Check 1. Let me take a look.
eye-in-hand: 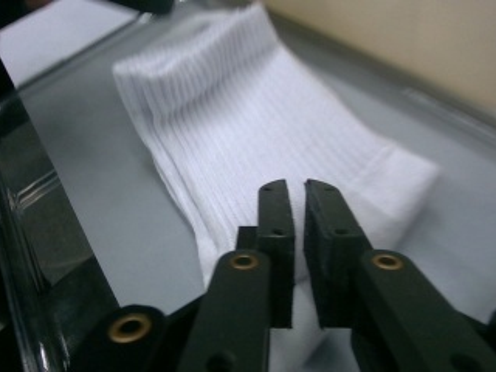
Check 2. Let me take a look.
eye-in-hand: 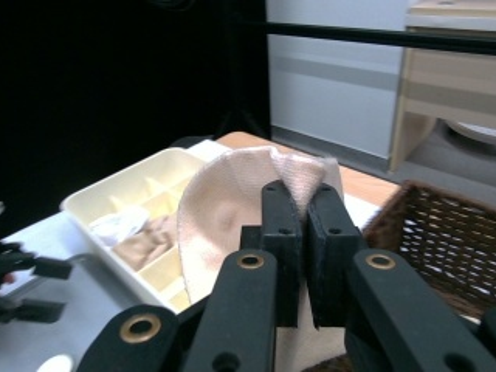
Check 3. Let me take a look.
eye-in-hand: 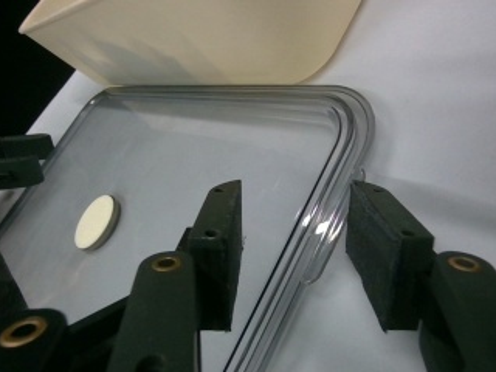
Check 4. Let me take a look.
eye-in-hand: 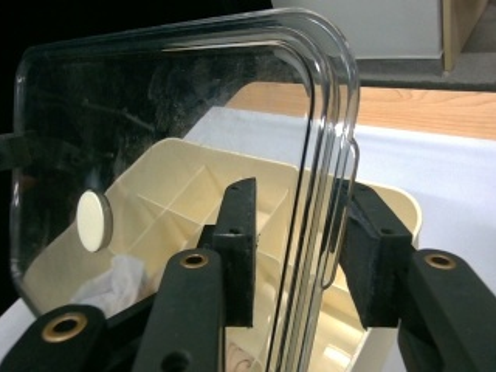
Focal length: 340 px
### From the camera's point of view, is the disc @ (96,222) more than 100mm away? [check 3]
yes

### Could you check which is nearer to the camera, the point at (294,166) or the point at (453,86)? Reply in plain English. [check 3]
It's the point at (453,86).

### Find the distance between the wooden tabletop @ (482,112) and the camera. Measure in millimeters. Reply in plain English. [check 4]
I'd estimate 342mm.

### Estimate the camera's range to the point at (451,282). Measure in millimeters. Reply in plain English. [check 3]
Roughly 59mm from the viewpoint.

